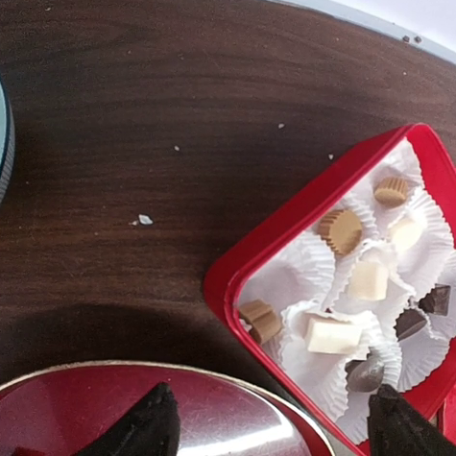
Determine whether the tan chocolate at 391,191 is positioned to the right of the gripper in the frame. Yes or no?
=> yes
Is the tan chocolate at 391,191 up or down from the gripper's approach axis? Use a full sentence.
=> In the gripper's frame, pointing straight at the tan chocolate at 391,191 requires the gripper to move up.
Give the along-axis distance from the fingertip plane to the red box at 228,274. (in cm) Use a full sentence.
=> The red box at 228,274 lies ahead of the gripper tips, along the gripper axis, by 7.4 cm.
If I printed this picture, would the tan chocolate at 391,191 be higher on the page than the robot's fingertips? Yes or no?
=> Yes.
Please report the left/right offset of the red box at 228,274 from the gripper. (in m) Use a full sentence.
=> Laterally, the red box at 228,274 lies away from the gripper tips by 0.022 m to the left.
